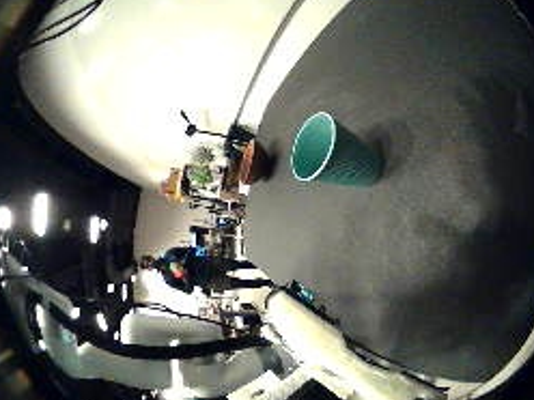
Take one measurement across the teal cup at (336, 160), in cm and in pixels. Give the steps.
True span ≈ 6.0 cm
Edges: (334, 181), (340, 125)
Apparent span = √((340 − 334)² + (181 − 125)²) = 56 px
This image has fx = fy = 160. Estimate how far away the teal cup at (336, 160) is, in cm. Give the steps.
Depth = focal length × true span / apparent span = 160 × 6.0 / 56 = 17.1 cm
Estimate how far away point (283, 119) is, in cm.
65.4
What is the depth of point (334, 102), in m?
0.35
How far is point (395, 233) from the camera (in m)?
0.18
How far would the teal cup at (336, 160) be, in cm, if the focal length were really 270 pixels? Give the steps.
Depth = focal length × true span / apparent span = 270 × 6.0 / 56 = 28.9 cm
